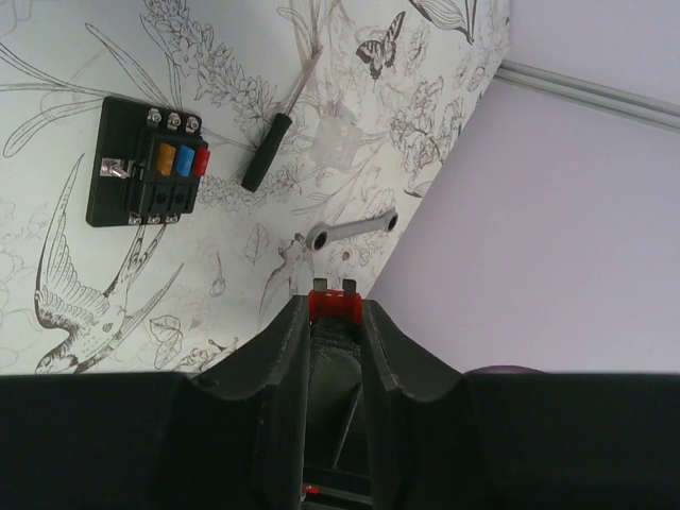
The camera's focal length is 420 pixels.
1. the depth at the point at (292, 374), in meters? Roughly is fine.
0.09 m
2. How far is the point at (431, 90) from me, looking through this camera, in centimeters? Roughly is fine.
60 cm
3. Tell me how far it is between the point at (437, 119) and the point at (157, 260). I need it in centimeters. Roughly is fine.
50 cm
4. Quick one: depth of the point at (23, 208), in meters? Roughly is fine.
0.24 m
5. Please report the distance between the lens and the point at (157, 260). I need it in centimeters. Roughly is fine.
34 cm
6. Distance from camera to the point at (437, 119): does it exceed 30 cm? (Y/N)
Y
